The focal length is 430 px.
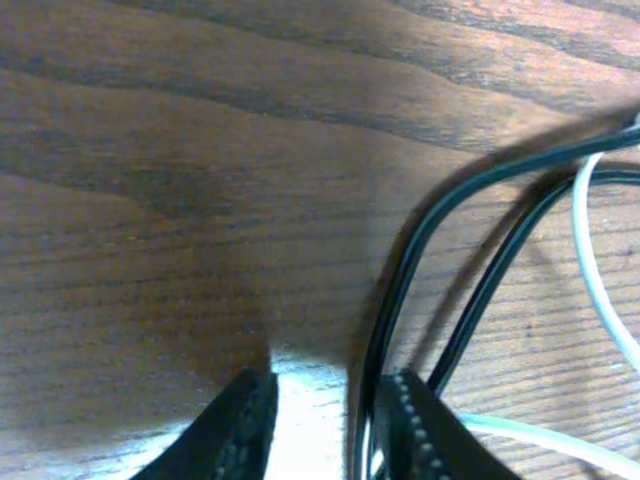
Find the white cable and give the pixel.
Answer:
[603,294]

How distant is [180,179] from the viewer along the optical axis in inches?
3.32

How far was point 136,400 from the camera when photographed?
3.56 inches

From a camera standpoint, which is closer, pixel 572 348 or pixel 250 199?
pixel 250 199

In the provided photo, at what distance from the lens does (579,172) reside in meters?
0.111

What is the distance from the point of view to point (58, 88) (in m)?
0.076

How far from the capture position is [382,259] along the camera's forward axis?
0.100 meters

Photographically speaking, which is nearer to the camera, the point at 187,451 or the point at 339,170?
the point at 187,451

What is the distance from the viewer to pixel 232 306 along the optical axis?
0.303 feet

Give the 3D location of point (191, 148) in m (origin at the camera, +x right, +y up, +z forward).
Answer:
(-0.025, 0.018, 0.084)

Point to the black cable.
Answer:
(426, 223)

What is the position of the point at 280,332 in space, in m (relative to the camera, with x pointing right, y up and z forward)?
(-0.009, -0.021, 0.097)

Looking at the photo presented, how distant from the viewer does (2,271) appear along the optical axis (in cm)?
7.9

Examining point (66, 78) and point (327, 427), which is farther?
point (327, 427)

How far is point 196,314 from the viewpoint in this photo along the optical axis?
0.090m

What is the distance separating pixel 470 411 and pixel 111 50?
0.391ft

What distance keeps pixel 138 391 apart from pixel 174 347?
1.2cm

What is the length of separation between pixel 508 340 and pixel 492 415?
0.073ft

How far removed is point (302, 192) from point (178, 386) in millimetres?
49
